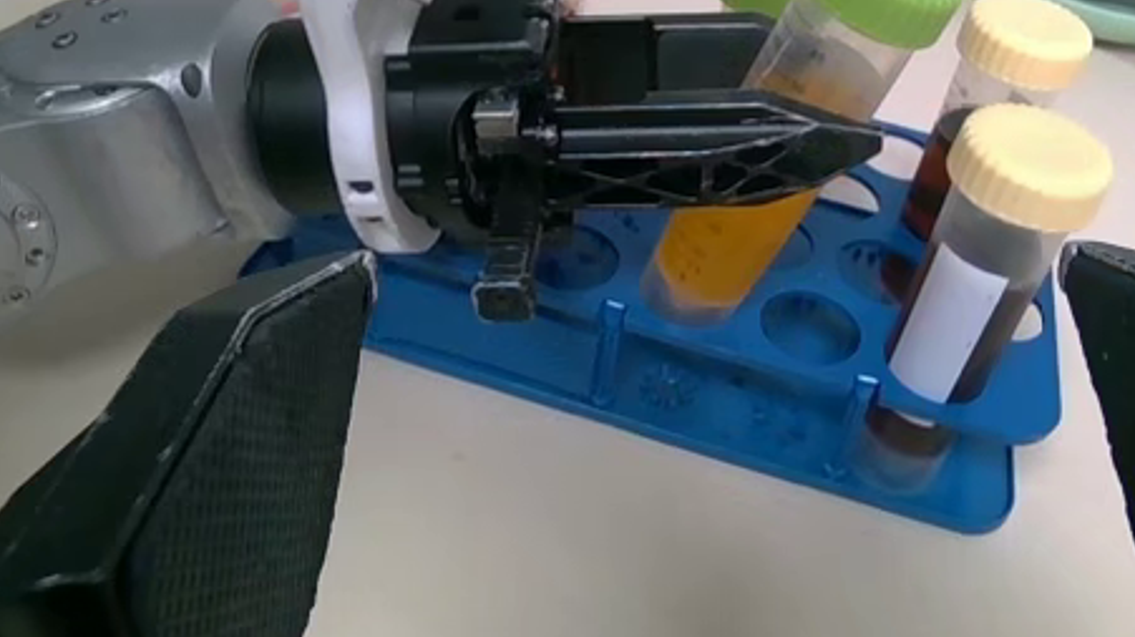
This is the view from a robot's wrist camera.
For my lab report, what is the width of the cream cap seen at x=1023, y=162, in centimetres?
3 cm.

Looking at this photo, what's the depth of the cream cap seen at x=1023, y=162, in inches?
8 in.

